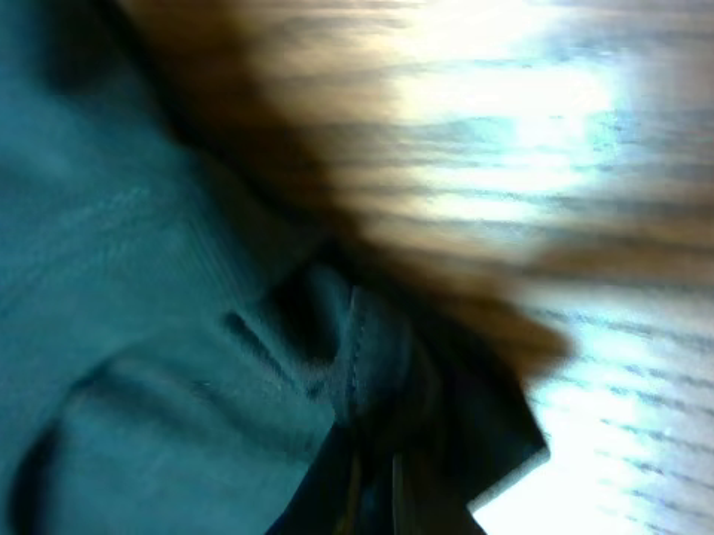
How far ahead of the fingertips is the dark fabric at 81,297, measured along the gripper's pointing direction?
[A] 8.2 centimeters
[B] 2.5 centimeters
[C] 5.5 centimeters
[D] 3.8 centimeters
D
Exercise: find the lateral displacement from the fingertips to the dark fabric at 81,297.
[A] right: 7.7 centimeters
[B] left: 7.7 centimeters
B
Is moving up or moving down in the wrist cam view what aims the gripper at the dark fabric at 81,297?
[A] down
[B] up
B
